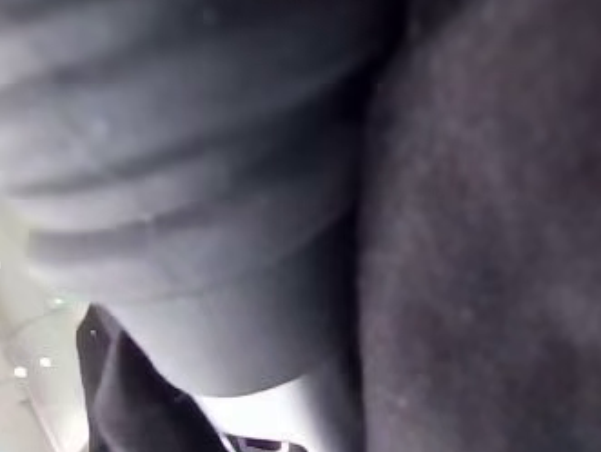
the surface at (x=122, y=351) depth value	83 mm
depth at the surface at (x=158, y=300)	63 mm
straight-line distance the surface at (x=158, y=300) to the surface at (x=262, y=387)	17 mm
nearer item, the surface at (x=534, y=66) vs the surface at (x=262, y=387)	the surface at (x=534, y=66)
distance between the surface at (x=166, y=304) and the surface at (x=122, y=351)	25 mm
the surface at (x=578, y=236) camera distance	46 mm
